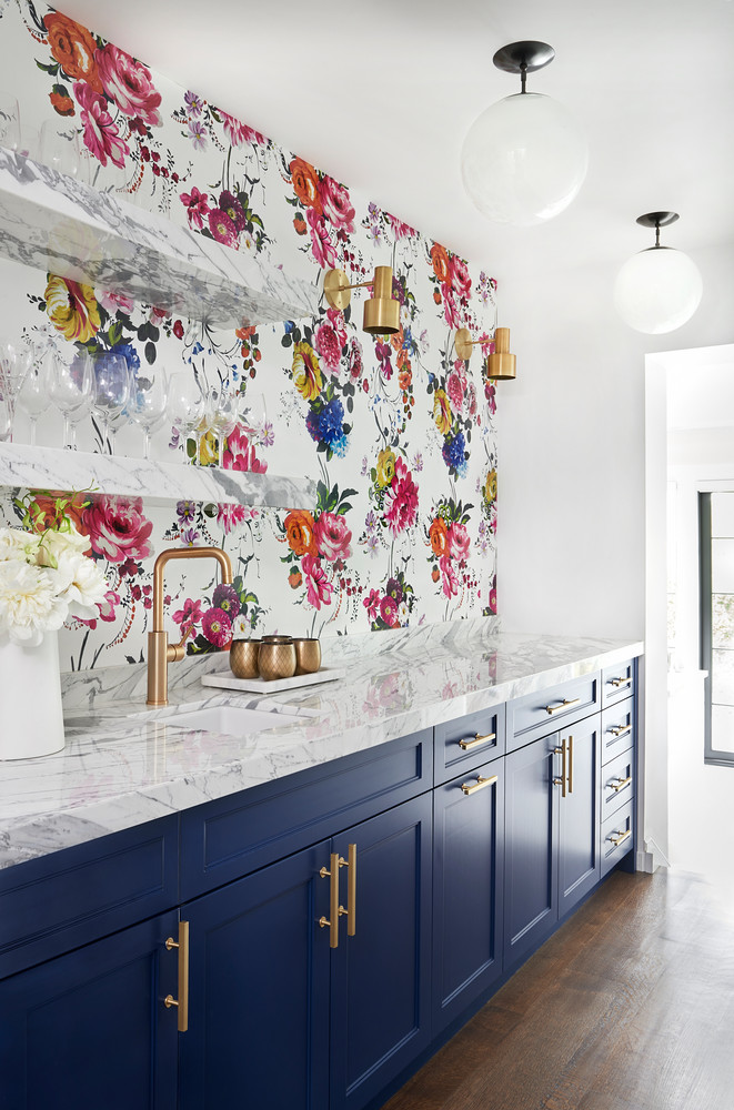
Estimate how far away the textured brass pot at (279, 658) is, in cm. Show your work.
Edge pixels: (276, 635), (276, 680)
Physical span ~ 11.6 cm
Span in pixels = 680 - 635 = 45 px
Focal length ~ 850 px
Depth = focal length * physical span / span in pixels = 850 * 11.6 / 45 = 219.1 cm
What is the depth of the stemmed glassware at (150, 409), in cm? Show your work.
Edge pixels: (155, 372), (148, 458)
Physical span ~ 18.5 cm
Span in pixels = sqrt((155 - 148)**2 + (458 - 372)**2) = 86 px
Depth = focal length * physical span / span in pixels = 850 * 18.5 / 86 = 182.8 cm
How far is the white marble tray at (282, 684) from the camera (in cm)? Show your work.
Edge pixels: (200, 682), (343, 677)
Physical span ~ 36.1 cm
Span in pixels = sqrt((343 - 200)**2 + (682 - 677)**2) = 143 px
Depth = focal length * physical span / span in pixels = 850 * 36.1 / 143 = 214.6 cm
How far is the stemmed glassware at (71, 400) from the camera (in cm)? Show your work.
Edge pixels: (74, 356), (74, 449)
Physical span ~ 18.4 cm
Span in pixels = 449 - 356 = 93 px
Depth = focal length * physical span / span in pixels = 850 * 18.4 / 93 = 168.2 cm
